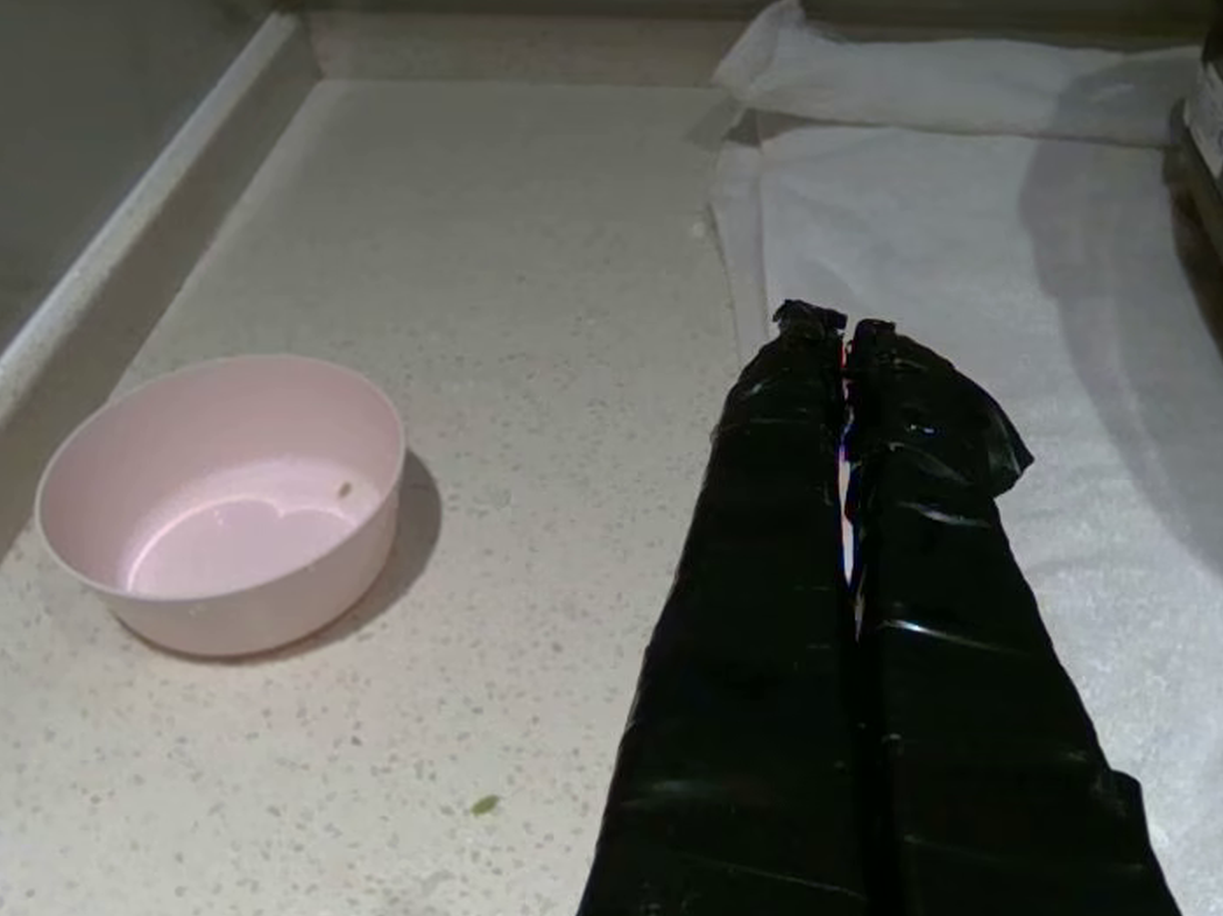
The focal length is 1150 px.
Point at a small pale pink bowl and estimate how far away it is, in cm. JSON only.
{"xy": [219, 484], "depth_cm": 42.2}
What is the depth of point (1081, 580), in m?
0.402
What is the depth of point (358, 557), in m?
0.374
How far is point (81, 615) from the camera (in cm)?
38.5
